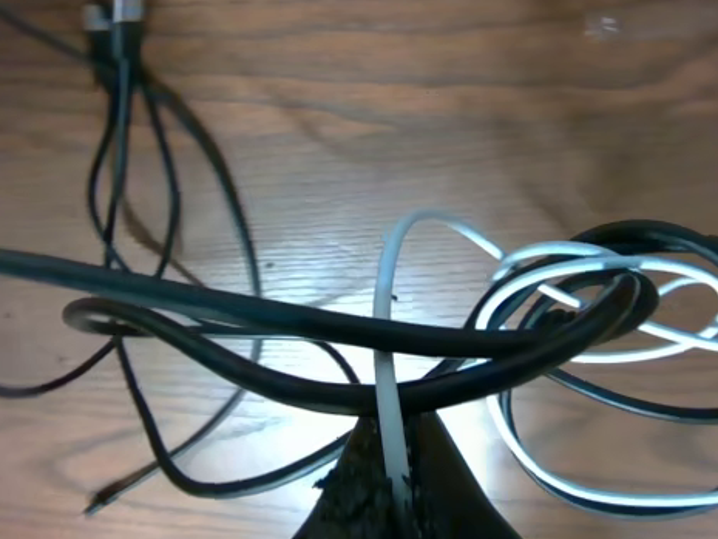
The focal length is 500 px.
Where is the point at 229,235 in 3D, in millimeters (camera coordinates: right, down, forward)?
(-76, -20, 298)

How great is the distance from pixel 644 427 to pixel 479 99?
0.225 meters

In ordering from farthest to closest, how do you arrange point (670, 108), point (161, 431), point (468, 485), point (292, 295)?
point (161, 431), point (292, 295), point (670, 108), point (468, 485)

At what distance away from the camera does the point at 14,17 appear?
0.275 metres

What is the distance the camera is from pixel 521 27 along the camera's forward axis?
24.7 centimetres

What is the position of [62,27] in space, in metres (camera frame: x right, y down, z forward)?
(-0.159, -0.130, 0.274)

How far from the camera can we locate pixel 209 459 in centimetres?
35.0

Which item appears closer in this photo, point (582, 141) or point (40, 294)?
point (582, 141)

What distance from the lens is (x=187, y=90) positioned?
0.905ft

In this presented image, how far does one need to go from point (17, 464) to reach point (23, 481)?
0.049 ft

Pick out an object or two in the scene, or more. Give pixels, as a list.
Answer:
- white cable [388, 393]

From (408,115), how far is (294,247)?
0.099m

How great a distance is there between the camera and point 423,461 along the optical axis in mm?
71

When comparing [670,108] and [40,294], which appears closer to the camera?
[670,108]

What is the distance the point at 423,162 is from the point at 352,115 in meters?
0.046

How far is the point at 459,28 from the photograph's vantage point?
25.0 cm

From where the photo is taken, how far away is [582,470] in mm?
319

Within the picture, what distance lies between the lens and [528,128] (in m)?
0.260
